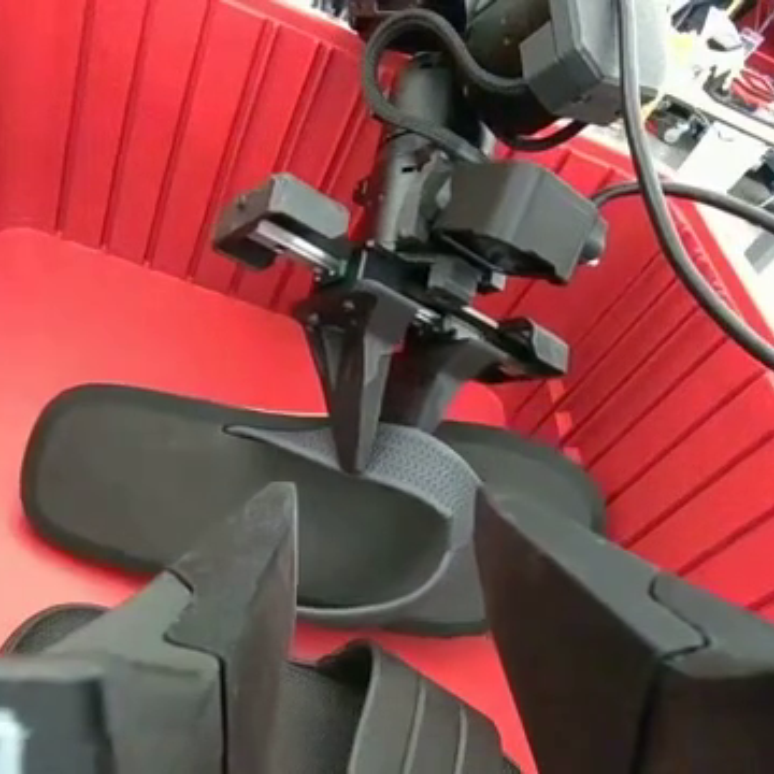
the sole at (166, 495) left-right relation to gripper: left
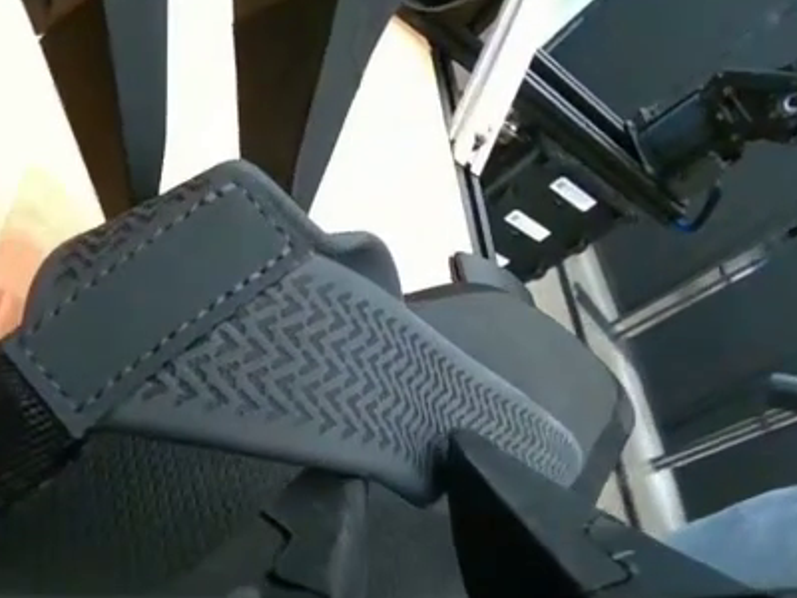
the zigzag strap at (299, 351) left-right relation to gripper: left
